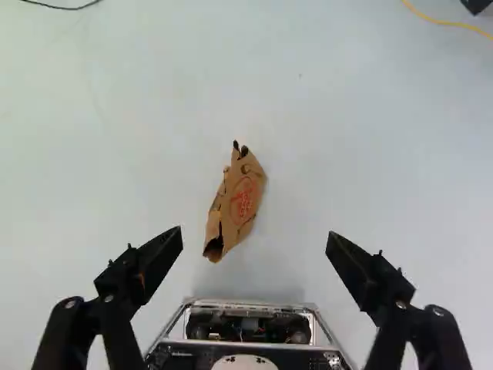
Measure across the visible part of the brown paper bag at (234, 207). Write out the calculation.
Actual size ≈ 34.1 cm
Endpoints: (215, 262), (253, 155)
Apparent size = √((253 - 215)² + (262 - 155)²) = 114 px
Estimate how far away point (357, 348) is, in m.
0.791
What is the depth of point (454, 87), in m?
0.905
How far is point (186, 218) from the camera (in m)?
0.848
